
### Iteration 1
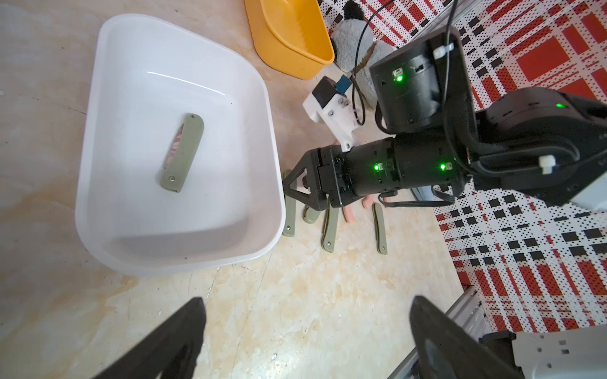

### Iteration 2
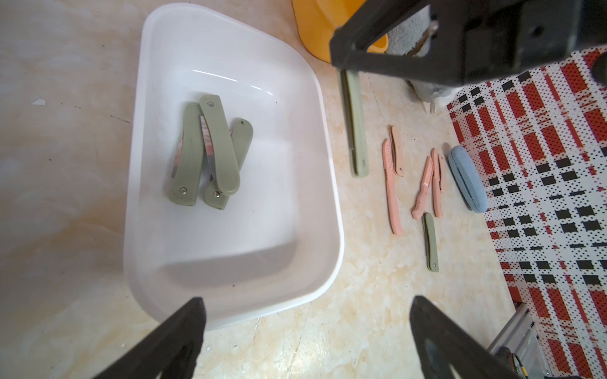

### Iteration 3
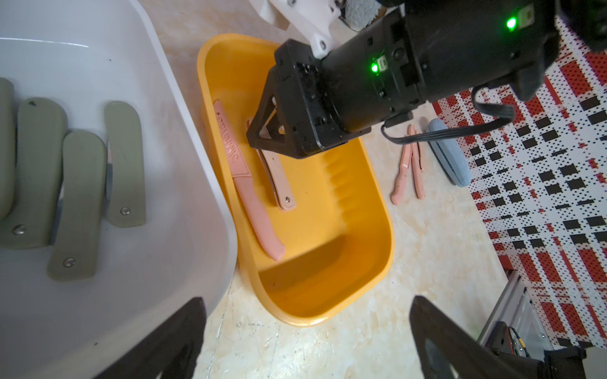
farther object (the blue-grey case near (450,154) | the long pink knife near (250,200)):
The blue-grey case
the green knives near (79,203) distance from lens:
0.148 m
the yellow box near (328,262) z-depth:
0.251 m
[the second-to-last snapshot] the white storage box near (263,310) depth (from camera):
0.153 m
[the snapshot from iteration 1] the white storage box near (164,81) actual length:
0.246 m
